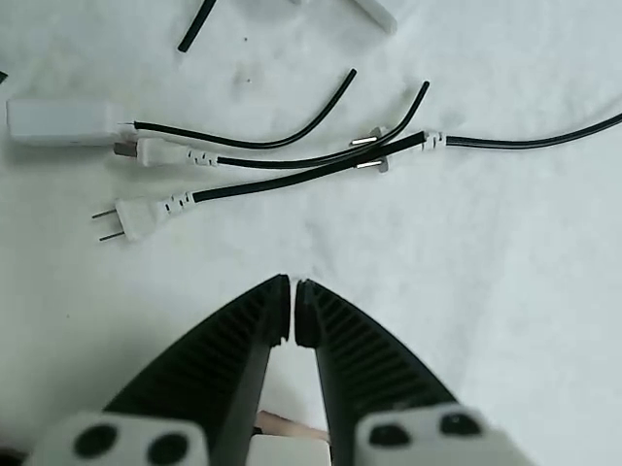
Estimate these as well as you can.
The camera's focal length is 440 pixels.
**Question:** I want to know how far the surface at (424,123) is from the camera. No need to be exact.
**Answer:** About 24 centimeters.

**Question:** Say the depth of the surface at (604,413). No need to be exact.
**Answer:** The camera is 24 centimeters from the surface at (604,413).

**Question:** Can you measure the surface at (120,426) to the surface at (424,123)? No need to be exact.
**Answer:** It's about 21 centimeters.

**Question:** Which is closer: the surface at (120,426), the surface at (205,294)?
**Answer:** The surface at (120,426) is closer to the camera.

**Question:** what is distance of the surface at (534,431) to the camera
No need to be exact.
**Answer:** 25 centimeters.

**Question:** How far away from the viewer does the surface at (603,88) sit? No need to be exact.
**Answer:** It's roughly 24 centimeters from the lens.

